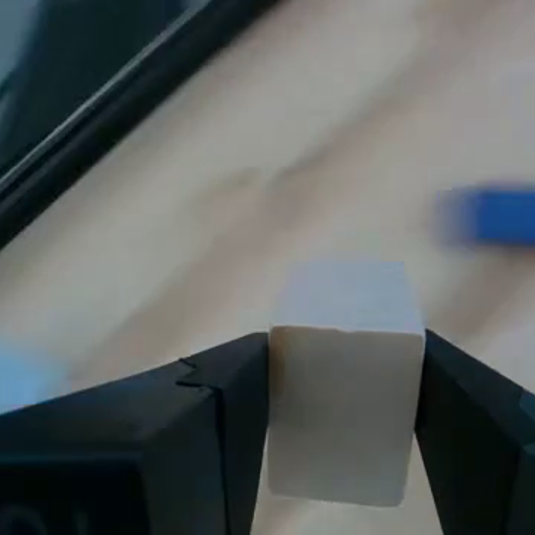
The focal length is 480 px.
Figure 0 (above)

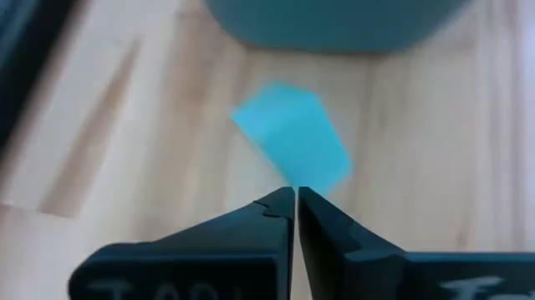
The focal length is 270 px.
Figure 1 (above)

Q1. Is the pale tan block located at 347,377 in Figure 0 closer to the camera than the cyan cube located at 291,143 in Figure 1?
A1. yes

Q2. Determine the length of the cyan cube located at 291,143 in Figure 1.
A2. 57 millimetres

